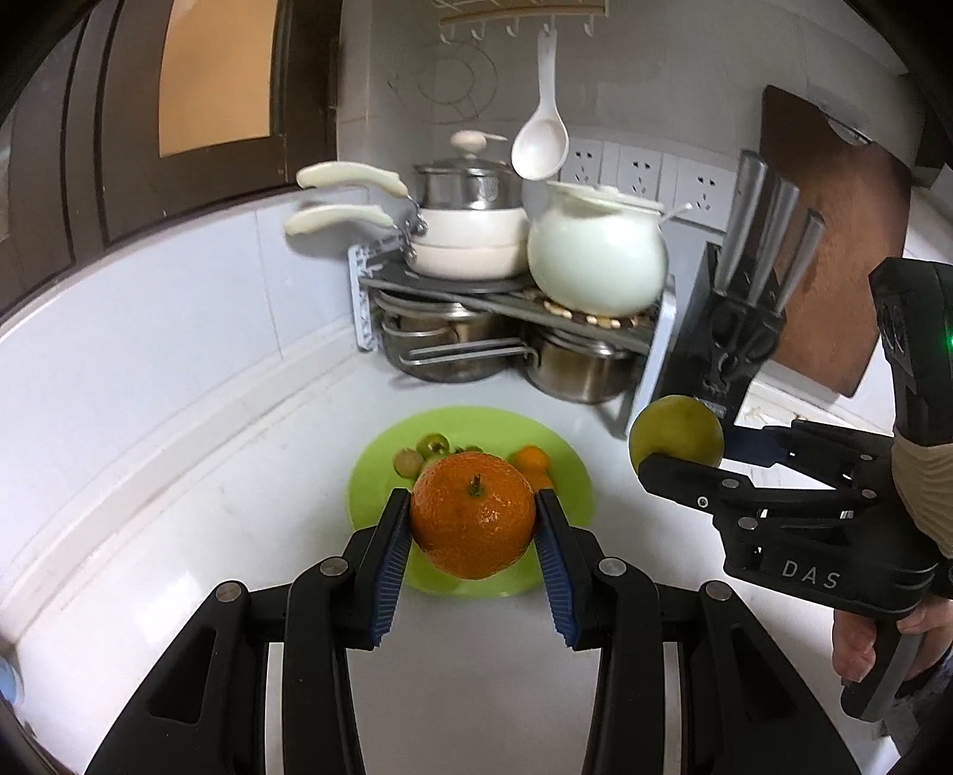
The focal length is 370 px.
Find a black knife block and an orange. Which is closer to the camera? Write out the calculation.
Black knife block: pixel (690, 372), depth ~ 34.1 cm
Orange: pixel (471, 504), depth ~ 9.7 cm
Comparison: 9.7 < 34.1
Answer: orange
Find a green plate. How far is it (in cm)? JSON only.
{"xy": [498, 431], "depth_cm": 38.8}
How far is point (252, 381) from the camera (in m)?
0.390
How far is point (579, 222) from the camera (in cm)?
29.9
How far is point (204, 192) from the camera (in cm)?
29.2
